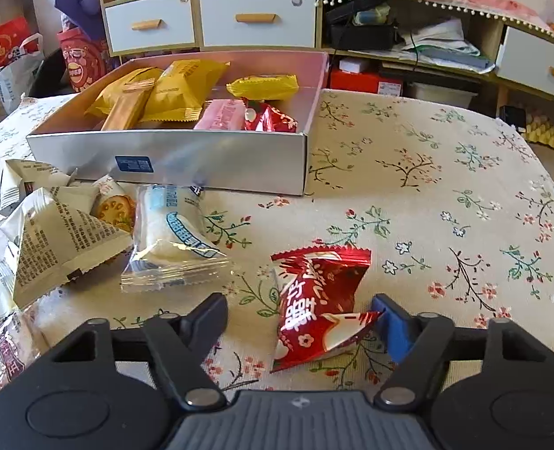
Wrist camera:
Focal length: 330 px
Euclidean distance pixel [350, 298] to the tablecloth near [458, 188]: 6 inches
farther target (the red candy wrapper near [324, 304], pixel [399, 210]): Pixel [399, 210]
